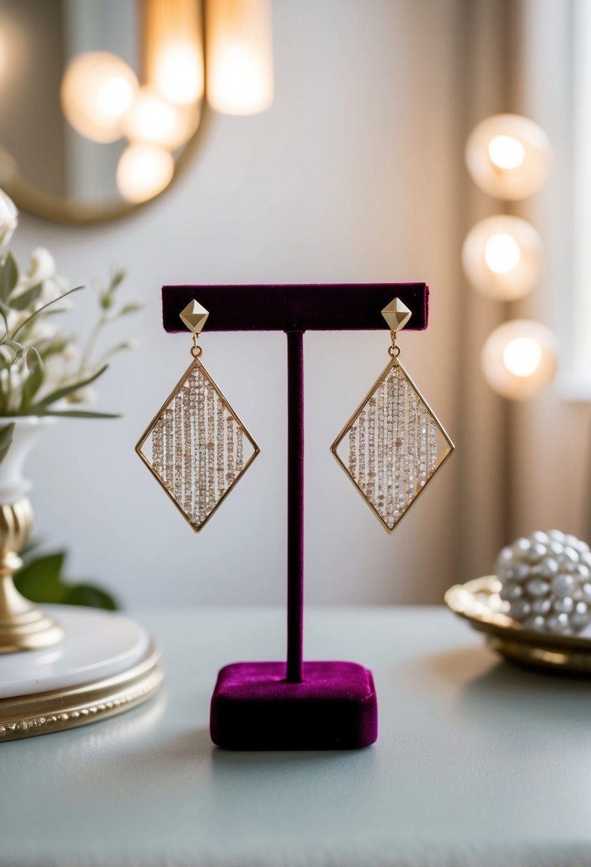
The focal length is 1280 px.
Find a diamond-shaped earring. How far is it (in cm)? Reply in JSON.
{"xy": [393, 437], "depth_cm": 33.4}
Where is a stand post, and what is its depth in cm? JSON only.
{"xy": [294, 505], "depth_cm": 33.7}
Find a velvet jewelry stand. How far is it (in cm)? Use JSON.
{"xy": [294, 681], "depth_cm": 33.7}
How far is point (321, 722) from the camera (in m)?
0.327
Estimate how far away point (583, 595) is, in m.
0.384
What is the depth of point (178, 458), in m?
0.334
